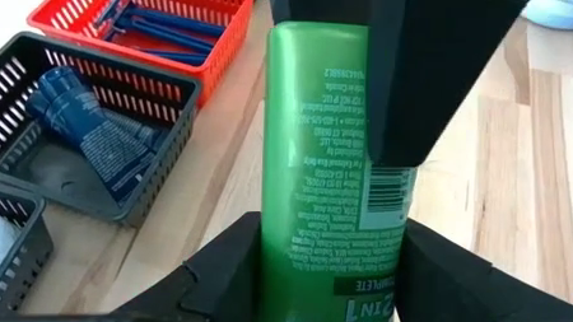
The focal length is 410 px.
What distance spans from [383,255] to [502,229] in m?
0.243

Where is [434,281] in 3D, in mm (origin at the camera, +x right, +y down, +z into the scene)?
(28, 22, 76)

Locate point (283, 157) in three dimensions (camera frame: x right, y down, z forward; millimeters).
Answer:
(-1, -1, 83)

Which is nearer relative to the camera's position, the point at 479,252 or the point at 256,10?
the point at 479,252

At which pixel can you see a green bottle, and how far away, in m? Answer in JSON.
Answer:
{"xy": [336, 181], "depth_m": 0.081}

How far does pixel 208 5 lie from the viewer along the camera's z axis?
37.0cm

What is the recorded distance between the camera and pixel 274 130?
8.3 cm

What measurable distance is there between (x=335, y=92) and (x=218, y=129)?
260 mm

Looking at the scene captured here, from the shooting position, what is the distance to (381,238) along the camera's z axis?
0.280ft

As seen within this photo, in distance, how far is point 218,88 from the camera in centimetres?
35.2

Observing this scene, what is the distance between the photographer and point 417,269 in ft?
0.275

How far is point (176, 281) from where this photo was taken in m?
0.069

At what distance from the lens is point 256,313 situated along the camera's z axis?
93 mm

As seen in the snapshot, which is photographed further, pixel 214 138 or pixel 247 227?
pixel 214 138

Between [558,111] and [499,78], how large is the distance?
2.16 inches

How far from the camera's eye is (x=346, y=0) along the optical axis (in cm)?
10.8

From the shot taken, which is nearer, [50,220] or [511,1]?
[511,1]

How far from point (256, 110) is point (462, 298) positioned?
0.287m
